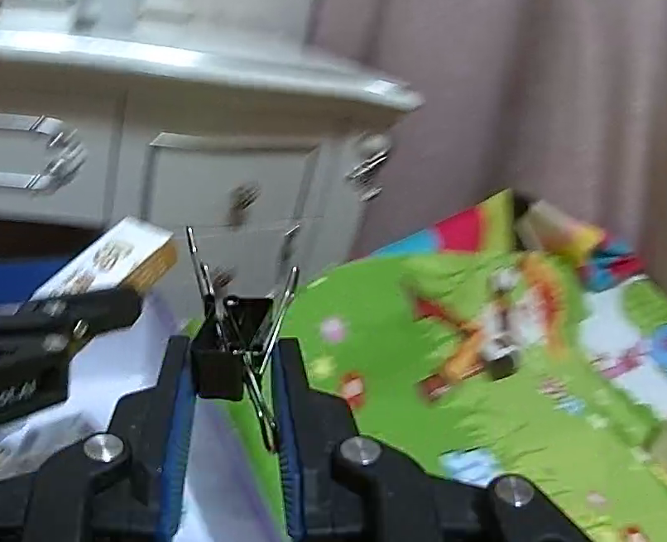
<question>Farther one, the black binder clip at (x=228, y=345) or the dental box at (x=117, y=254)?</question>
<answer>dental box</answer>
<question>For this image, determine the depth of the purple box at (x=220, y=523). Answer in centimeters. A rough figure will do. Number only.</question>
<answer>33</answer>
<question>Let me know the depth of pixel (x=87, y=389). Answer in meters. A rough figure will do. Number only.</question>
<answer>0.44</answer>
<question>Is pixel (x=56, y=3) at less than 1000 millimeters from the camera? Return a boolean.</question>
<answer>true</answer>
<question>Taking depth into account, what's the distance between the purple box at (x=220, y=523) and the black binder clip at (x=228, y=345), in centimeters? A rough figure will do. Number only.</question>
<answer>27</answer>
